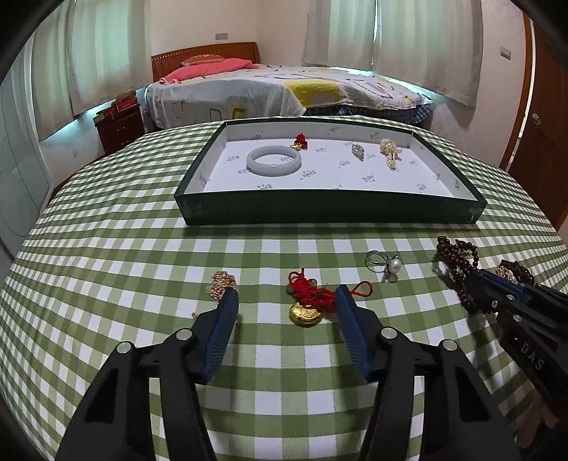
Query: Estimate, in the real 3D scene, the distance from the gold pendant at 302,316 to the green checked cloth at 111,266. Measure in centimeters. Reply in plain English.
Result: The segment joining the gold pendant at 302,316 and the green checked cloth at 111,266 has a length of 17.5 cm.
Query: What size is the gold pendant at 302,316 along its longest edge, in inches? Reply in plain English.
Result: Measured end to end, the gold pendant at 302,316 is approximately 0.8 in.
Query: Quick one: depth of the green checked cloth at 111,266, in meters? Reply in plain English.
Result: The distance between the lens and the green checked cloth at 111,266 is 0.152 m.
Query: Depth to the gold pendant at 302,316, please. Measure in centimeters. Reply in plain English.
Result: From the lens, the gold pendant at 302,316 is about 12.7 cm away.
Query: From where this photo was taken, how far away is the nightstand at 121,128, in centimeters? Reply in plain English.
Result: From where the picture was taken, the nightstand at 121,128 is about 133.9 cm away.
